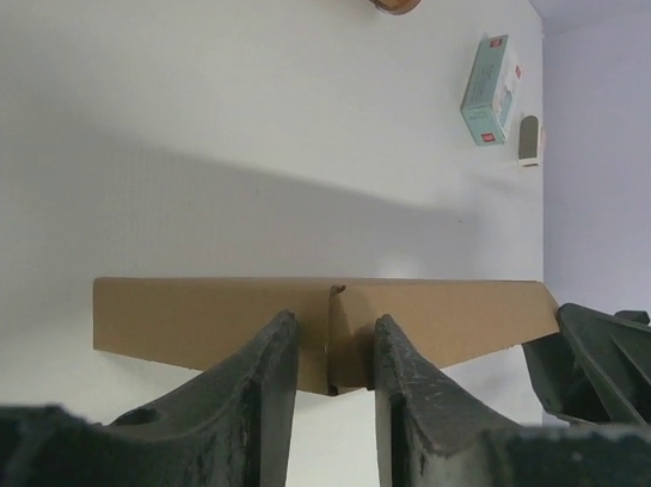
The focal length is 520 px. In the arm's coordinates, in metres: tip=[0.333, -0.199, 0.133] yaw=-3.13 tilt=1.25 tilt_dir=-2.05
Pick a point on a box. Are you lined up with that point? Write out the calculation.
Box: at (197, 319)
Going straight down, the gripper lands at: (334, 322)
Gap right in the picture ≈ -0.003 m
Gap up in the picture ≈ 0.000 m
Picture right, in the arm's axes = (cos(yaw), sin(yaw)) = (cos(-3.13), sin(-3.13)) = (-1.000, -0.012)
Picture up, in the arm's axes = (-sin(yaw), cos(yaw)) = (0.012, -1.000)
Move = gap right × picture right + gap up × picture up = -0.003 × (-1.000, -0.012) + 0.000 × (0.012, -1.000) = (0.003, 0.000) m
Goal = tip + move = (0.333, -0.199) + (0.003, 0.000) = (0.336, -0.199) m
Length of the move = √(0.003² + 0.000²) = 0.003 m
Lined up (within 0.02 m)? 0.003 < 0.02, so yes
